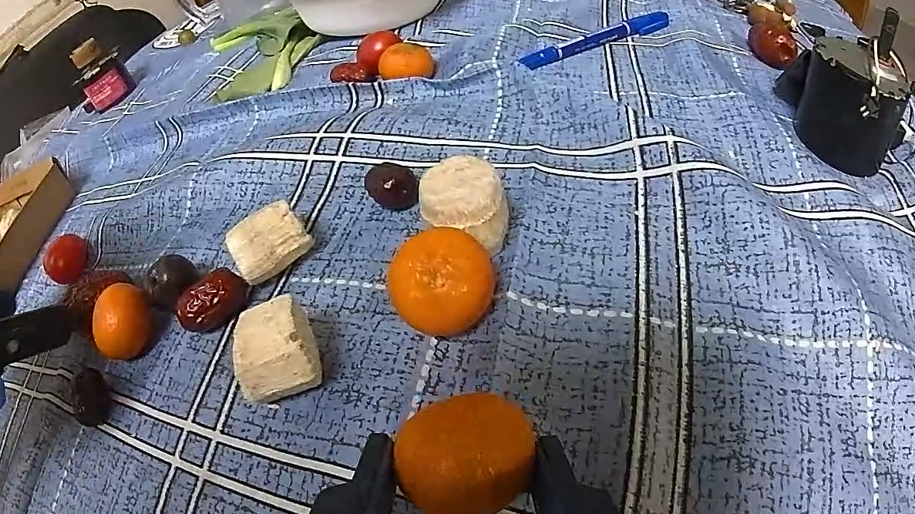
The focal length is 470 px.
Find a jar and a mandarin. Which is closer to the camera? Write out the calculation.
Jar: pixel (104, 79), depth ≈ 36.3 cm
Mandarin: pixel (464, 455), depth ≈ 10.3 cm
Compare the depths: 10.3 < 36.3
Closer: mandarin
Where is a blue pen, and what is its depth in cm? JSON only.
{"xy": [644, 24], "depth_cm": 25.8}
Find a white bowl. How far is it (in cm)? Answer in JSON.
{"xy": [357, 6], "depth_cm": 27.2}
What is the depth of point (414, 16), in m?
0.298
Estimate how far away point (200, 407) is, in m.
0.158
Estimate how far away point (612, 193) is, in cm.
18.2
